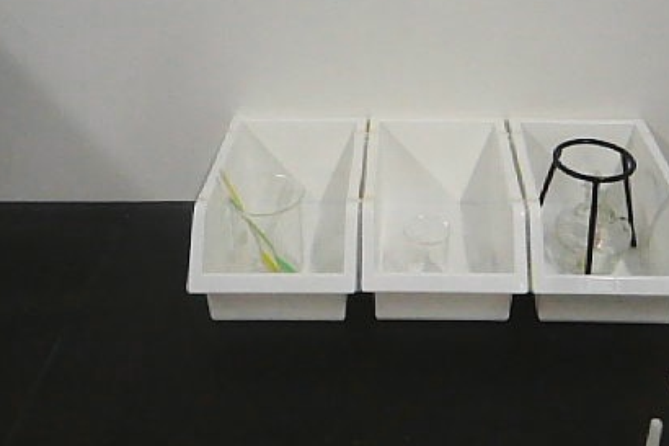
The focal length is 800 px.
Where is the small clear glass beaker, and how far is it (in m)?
(425, 236), 0.884 m
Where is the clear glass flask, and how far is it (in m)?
(570, 208), 0.947 m
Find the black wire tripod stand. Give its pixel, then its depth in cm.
(593, 160), 92.0 cm
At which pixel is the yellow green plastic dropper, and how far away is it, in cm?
(271, 255), 84.6 cm
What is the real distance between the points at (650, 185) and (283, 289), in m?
0.401
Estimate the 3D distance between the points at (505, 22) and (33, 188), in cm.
59.4
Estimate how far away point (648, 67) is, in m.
0.896
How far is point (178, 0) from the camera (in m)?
0.861
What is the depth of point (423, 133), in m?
0.917
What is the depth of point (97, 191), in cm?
96.7
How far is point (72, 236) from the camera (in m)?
0.923
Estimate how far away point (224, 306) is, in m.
0.765
